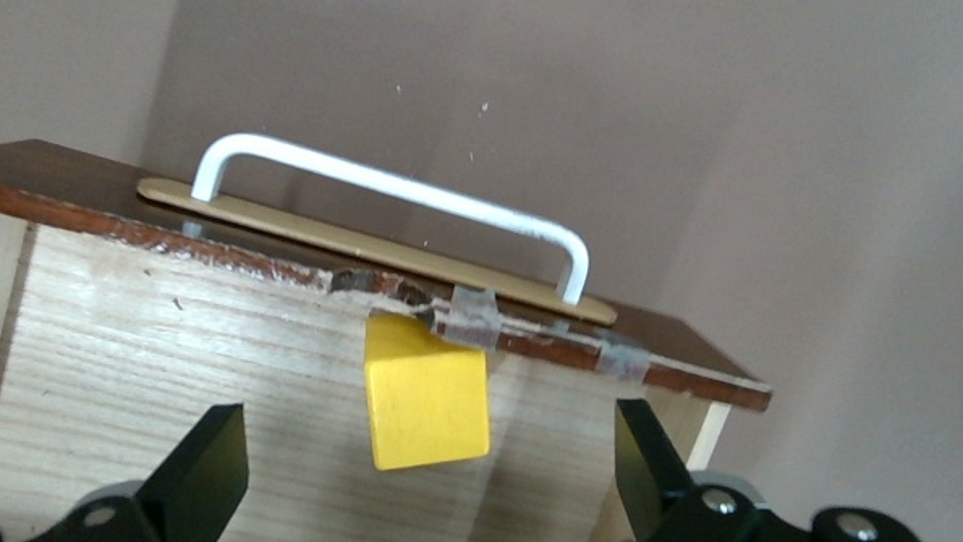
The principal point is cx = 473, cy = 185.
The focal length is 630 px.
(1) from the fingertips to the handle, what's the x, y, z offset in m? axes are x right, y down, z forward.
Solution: (-0.060, -0.072, 0.083)
